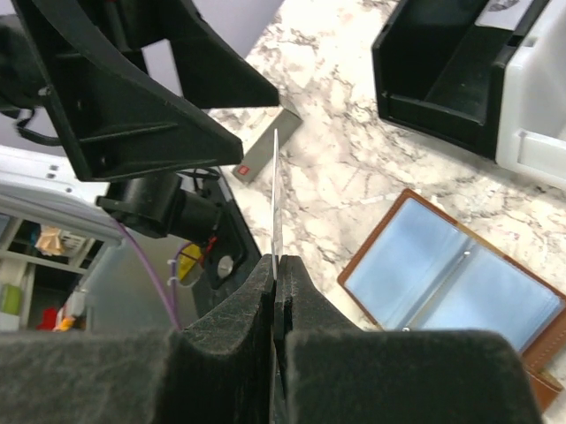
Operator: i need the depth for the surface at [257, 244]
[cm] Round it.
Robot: The surface at [257, 244] sits about 47 centimeters away.
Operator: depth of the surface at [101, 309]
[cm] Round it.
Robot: Close to 77 centimeters.
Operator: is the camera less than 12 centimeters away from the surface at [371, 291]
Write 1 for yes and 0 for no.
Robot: 0
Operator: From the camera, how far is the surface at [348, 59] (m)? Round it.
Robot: Close to 0.45 meters.
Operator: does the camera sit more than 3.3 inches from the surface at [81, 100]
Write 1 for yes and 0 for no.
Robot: 1
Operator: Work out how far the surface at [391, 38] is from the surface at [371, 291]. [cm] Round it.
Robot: My estimate is 20 centimeters.
